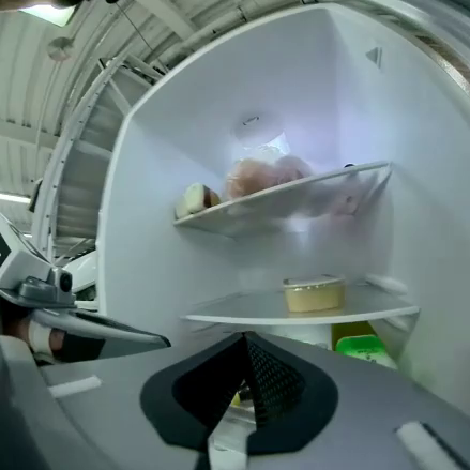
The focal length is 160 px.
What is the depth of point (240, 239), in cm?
56.6
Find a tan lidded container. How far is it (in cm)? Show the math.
Position in the image: (313, 294)
Edge pixels: (283, 298), (344, 291)
Apparent size = √((344 − 283)² + (298 − 291)²) = 61 px
Real size ≈ 10.4 cm
Distance = focal length × real size ÷ apparent size = 160 × 10.4 ÷ 61 = 27.3 cm
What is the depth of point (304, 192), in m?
0.250
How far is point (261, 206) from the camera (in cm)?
29.4
